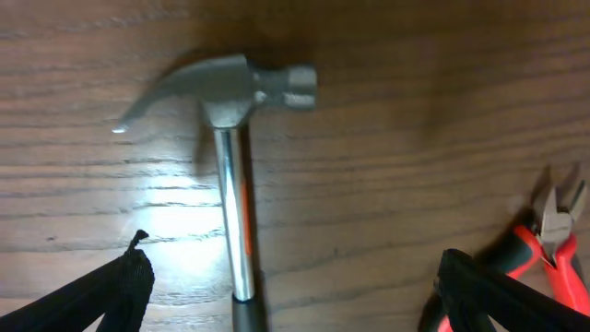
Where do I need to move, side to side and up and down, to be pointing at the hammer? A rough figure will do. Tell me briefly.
It needs 2cm left and 5cm up.
